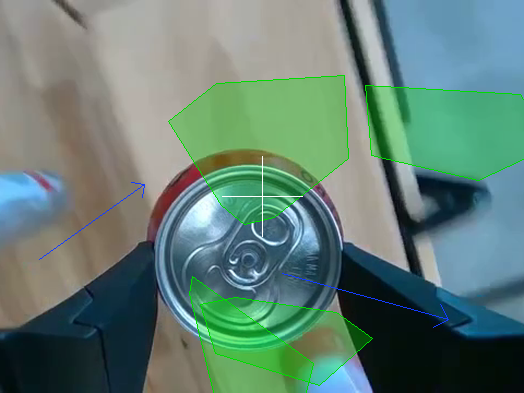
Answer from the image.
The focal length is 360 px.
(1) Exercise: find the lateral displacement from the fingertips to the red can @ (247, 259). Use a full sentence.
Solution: The TCP must translate sideways to align with the red can @ (247, 259), by 0.3 centimeters left.
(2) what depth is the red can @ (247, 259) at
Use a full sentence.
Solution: The distance from the camera to the red can @ (247, 259) is 10.3 centimeters.
